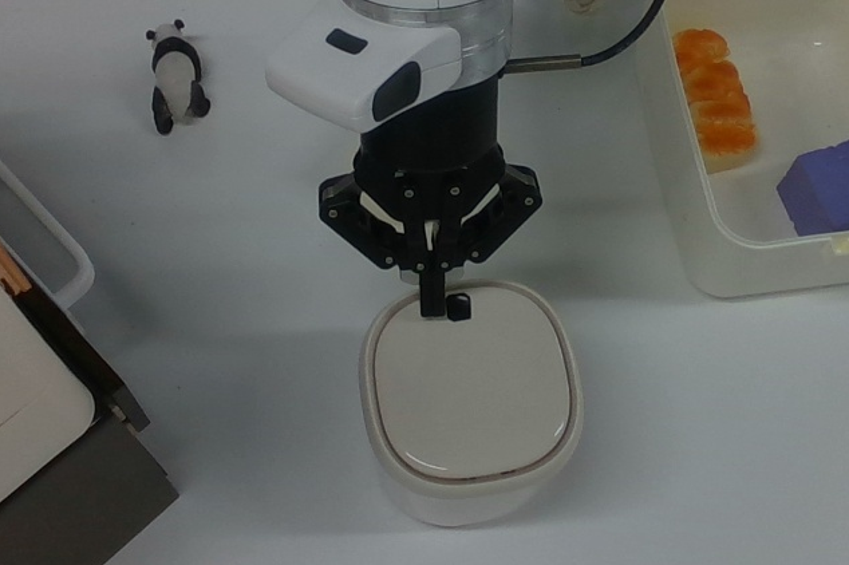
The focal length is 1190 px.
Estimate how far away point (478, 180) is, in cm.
66.0
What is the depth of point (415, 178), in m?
0.656
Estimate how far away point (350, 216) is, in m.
0.669
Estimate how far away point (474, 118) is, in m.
0.612
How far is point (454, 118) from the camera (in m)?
0.603
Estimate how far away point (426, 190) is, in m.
0.661
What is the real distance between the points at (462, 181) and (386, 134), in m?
0.066
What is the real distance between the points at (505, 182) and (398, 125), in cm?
9.1
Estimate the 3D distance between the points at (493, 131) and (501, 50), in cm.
5.7
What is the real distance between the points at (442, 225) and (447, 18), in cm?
15.1
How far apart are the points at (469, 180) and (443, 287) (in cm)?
8.1
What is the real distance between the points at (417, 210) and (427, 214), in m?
0.013
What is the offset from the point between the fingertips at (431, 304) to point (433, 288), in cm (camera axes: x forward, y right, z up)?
-1.4, 0.1, 1.1
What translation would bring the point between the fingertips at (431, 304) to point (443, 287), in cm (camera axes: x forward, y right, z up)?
-2.4, 0.7, 1.2
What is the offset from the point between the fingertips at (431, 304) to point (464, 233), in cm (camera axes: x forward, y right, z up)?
-3.1, 1.9, 4.4
